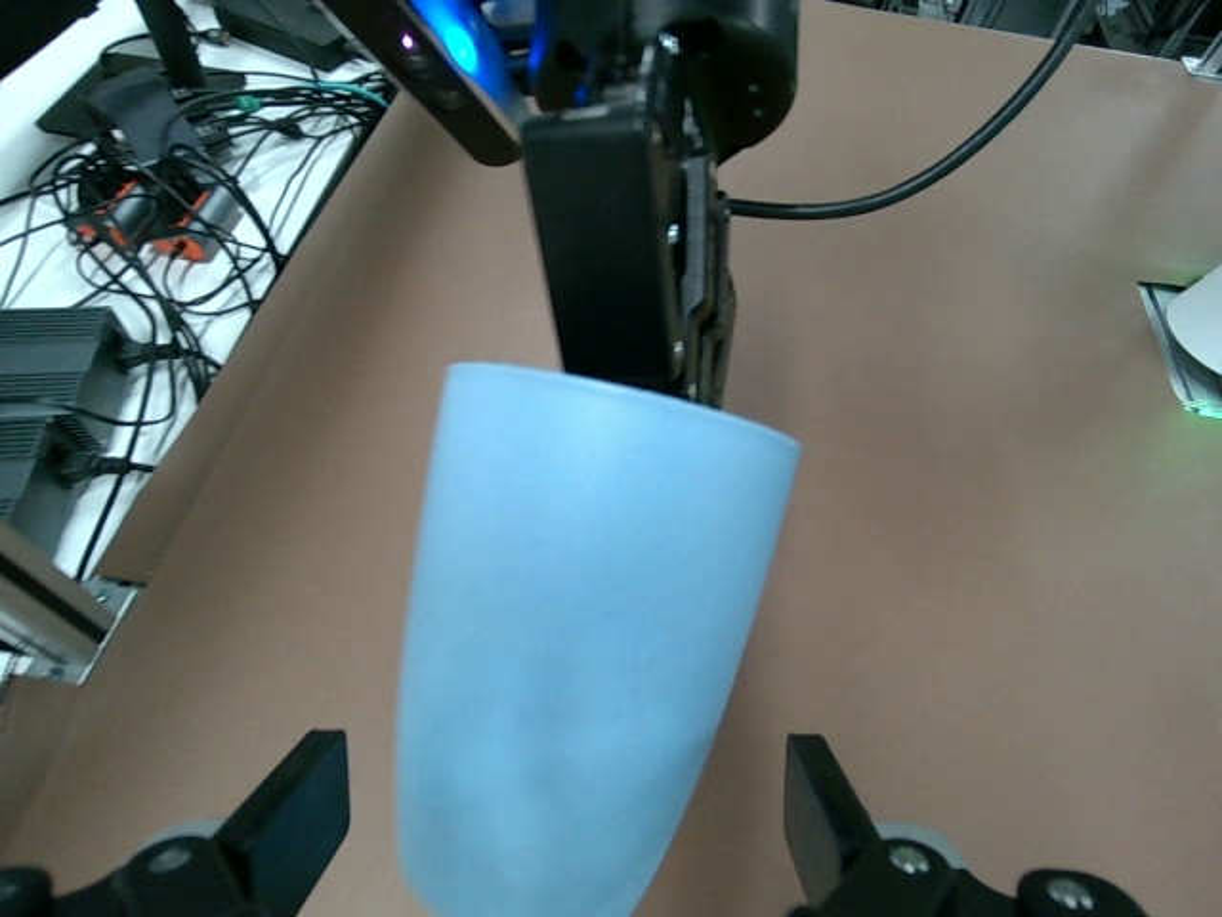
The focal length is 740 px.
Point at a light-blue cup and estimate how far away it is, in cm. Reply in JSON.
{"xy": [600, 524], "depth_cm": 17.6}
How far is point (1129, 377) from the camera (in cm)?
74.1
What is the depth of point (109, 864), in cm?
44.1
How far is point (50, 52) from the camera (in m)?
0.889
